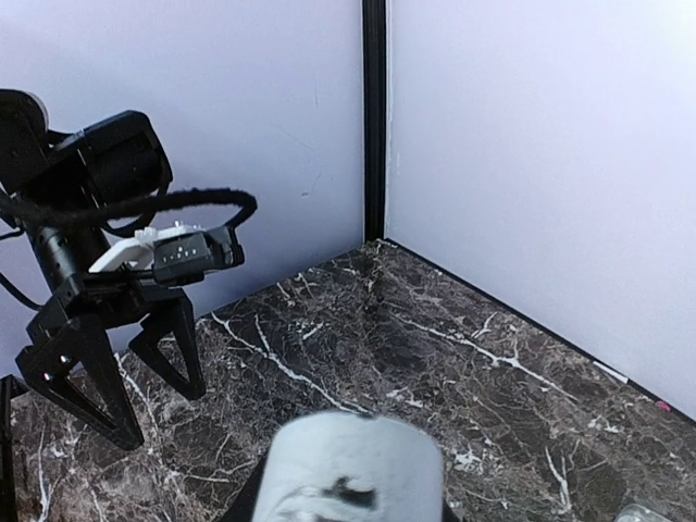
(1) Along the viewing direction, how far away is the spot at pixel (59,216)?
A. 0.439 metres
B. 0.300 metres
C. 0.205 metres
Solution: C. 0.205 metres
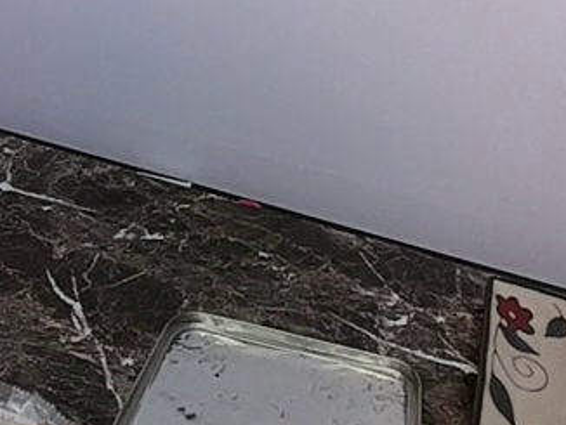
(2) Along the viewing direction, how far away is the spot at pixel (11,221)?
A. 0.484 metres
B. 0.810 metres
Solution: A. 0.484 metres
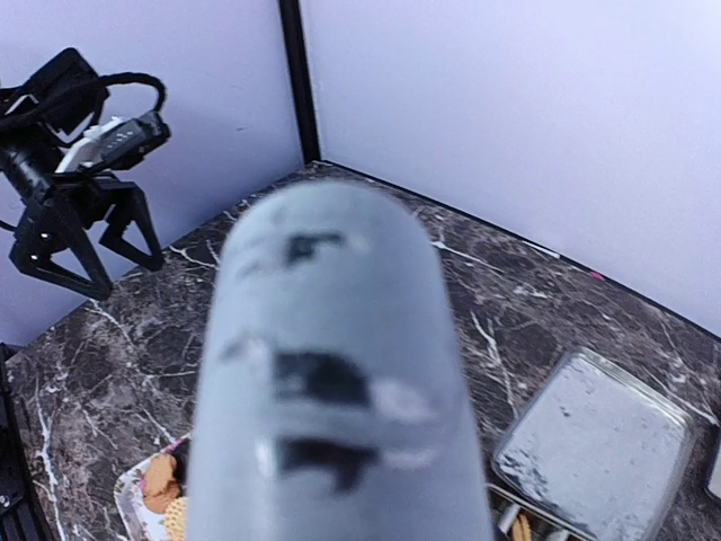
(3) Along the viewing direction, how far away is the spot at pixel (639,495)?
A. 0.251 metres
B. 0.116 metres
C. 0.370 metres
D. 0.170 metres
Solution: A. 0.251 metres
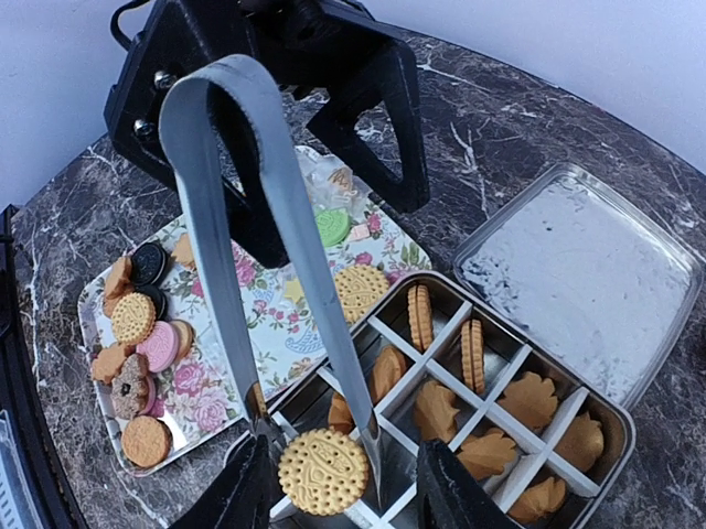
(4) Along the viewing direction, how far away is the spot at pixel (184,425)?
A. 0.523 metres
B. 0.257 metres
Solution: B. 0.257 metres
